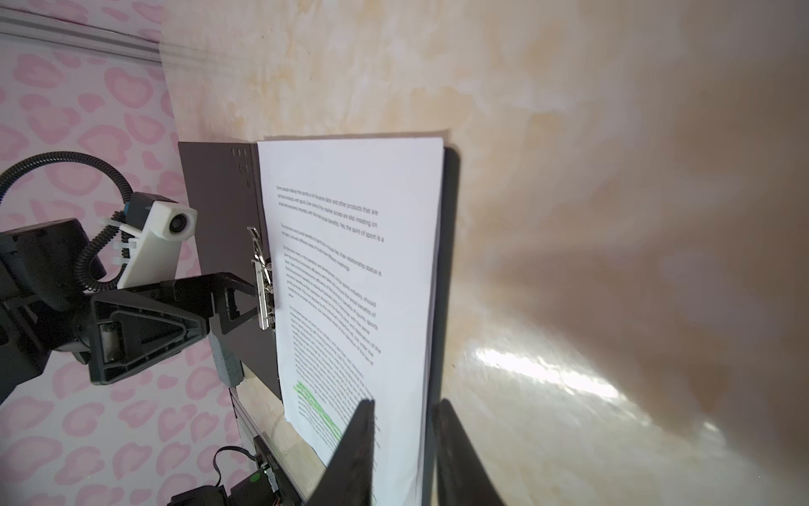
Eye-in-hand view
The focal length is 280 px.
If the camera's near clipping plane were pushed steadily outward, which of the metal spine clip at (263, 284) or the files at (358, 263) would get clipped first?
the files

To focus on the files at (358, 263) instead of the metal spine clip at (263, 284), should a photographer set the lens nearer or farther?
nearer

